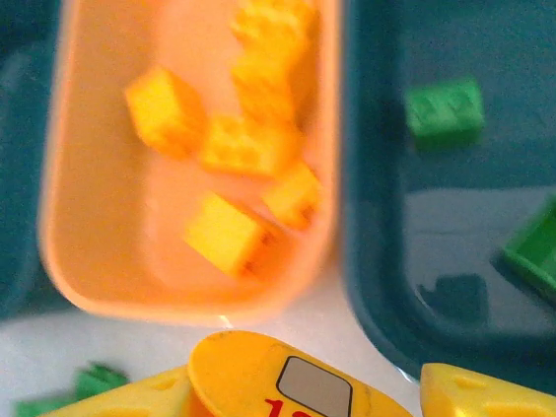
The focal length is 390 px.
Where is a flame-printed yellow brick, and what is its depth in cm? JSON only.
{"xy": [240, 145], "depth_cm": 22.2}
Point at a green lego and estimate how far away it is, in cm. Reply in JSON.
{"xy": [444, 112], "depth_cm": 17.5}
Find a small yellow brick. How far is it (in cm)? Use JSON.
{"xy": [227, 236], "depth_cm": 20.2}
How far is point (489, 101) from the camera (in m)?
0.199
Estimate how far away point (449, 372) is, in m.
0.083
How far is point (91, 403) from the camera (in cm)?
7.0
